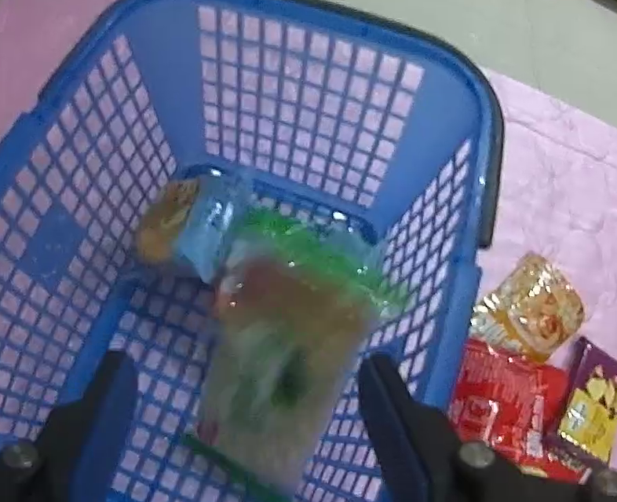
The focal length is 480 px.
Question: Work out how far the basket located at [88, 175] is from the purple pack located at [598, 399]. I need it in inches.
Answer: That's roughly 12.2in.

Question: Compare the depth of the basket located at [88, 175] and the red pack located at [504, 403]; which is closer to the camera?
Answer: The basket, it seems.

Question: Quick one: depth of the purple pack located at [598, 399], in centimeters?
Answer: Roughly 24.6cm.

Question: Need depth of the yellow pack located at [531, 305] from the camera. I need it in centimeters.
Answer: That's 26.6cm.

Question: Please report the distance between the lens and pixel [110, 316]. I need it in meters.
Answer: Maybe 0.247m.

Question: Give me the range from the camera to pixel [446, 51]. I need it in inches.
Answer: 7.2in, roughly.

